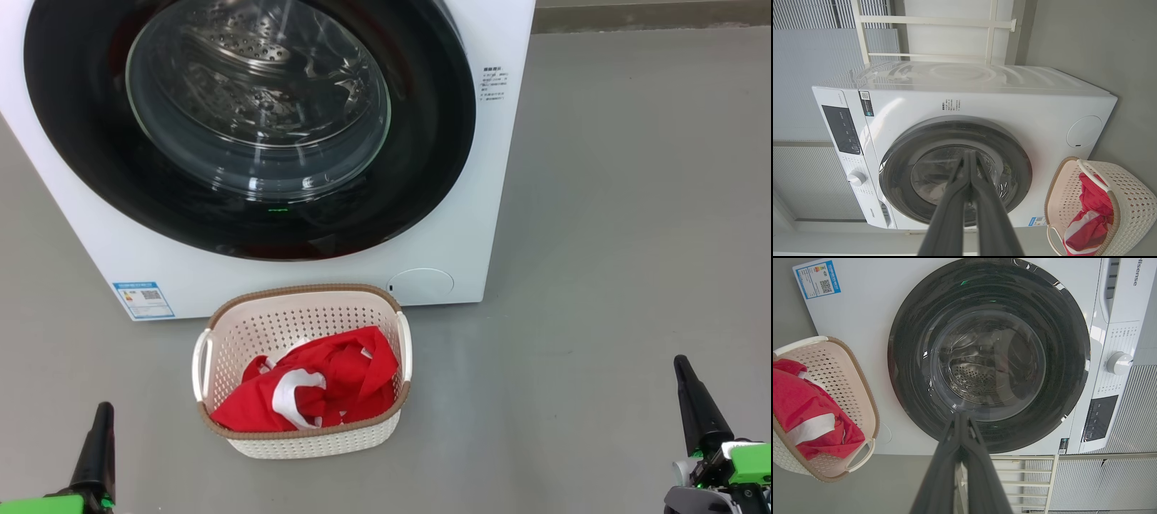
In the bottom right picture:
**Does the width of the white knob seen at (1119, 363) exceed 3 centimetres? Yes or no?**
Yes

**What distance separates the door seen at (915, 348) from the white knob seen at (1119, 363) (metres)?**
~0.461 metres

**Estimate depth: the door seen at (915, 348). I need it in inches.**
~16.0 inches

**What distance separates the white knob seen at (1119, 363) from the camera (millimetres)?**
~381 millimetres

